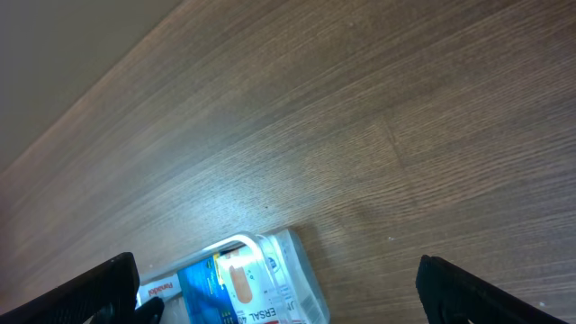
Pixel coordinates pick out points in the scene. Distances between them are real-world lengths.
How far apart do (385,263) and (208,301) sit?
20.0 centimetres

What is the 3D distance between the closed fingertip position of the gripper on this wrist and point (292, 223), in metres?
0.237

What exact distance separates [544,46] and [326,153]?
202 mm

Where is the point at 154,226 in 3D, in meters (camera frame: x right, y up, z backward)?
(-0.194, -0.097, -0.430)

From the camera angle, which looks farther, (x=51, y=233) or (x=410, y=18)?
(x=51, y=233)

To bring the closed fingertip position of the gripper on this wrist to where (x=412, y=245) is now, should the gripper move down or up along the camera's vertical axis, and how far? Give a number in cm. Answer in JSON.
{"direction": "down", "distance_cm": 4.4}

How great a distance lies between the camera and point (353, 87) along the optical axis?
30.3cm

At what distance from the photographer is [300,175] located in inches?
12.85

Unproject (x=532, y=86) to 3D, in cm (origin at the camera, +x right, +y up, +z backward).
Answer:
(20.2, 6.1, -23.7)

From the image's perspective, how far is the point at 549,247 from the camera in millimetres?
228

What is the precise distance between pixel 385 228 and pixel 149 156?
1.140ft

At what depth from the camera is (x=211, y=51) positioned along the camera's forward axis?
0.390 m

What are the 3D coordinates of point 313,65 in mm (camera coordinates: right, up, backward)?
(31, 106, -323)

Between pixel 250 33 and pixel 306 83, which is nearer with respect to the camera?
pixel 306 83

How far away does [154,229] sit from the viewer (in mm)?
429

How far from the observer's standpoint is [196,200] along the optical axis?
39.4cm

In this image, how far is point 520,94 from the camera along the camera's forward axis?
0.787ft

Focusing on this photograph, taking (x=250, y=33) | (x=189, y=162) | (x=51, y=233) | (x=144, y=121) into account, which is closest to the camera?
(x=250, y=33)

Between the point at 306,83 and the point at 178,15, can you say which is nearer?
the point at 306,83

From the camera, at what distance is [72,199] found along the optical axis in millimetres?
530

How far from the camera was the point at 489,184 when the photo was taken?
248 millimetres

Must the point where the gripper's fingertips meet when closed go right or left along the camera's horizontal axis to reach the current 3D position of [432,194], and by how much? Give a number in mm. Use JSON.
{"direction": "right", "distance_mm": 135}

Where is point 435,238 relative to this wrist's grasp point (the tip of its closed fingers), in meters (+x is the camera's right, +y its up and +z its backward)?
(0.137, -0.035, -0.170)

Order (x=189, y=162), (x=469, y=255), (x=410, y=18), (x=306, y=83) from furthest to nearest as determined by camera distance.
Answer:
(x=189, y=162), (x=306, y=83), (x=410, y=18), (x=469, y=255)

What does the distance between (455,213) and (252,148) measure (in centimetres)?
22.4

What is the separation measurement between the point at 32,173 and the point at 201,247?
0.471 meters

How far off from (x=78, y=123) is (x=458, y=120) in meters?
0.596
